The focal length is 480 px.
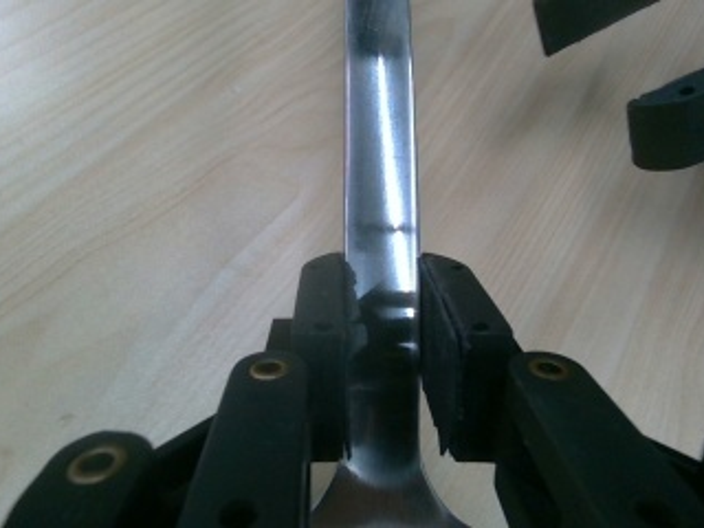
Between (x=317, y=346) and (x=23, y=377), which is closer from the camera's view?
(x=317, y=346)

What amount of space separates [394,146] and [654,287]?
0.465ft

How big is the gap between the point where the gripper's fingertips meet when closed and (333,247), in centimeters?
5.5

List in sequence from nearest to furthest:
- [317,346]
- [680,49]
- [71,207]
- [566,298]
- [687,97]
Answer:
1. [317,346]
2. [687,97]
3. [71,207]
4. [566,298]
5. [680,49]

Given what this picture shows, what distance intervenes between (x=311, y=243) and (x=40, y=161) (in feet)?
0.312

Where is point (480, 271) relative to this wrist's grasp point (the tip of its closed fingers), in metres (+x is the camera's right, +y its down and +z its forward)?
(0.040, -0.005, 0.058)

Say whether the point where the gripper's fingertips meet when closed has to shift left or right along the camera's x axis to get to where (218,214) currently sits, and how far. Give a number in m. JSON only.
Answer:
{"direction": "left", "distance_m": 0.051}

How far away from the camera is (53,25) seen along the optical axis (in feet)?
0.599

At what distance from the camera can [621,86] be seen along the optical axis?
233 millimetres

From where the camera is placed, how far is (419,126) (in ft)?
0.644

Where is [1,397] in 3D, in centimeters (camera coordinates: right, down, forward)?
(-9.5, 3.6, 12.6)

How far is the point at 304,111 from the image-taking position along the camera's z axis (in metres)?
0.188

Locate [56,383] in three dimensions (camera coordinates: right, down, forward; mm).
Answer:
(-83, 33, 130)

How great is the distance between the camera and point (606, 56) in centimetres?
24.2

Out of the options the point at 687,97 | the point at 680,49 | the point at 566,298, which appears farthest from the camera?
the point at 680,49

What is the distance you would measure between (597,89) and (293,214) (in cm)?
16.4

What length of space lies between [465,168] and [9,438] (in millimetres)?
174

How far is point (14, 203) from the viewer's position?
0.149 meters

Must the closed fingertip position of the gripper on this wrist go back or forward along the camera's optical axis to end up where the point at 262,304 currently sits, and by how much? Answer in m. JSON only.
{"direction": "forward", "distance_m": 0.037}

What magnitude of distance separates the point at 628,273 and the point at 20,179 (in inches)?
8.61

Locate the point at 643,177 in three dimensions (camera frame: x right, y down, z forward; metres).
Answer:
(0.125, -0.037, 0.209)

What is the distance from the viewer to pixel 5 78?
16.8 centimetres

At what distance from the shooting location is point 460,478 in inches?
5.44

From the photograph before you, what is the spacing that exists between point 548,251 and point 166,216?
0.138 m

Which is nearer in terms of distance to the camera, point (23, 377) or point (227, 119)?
point (23, 377)

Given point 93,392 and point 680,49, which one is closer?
point 93,392

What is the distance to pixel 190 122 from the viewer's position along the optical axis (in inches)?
6.91
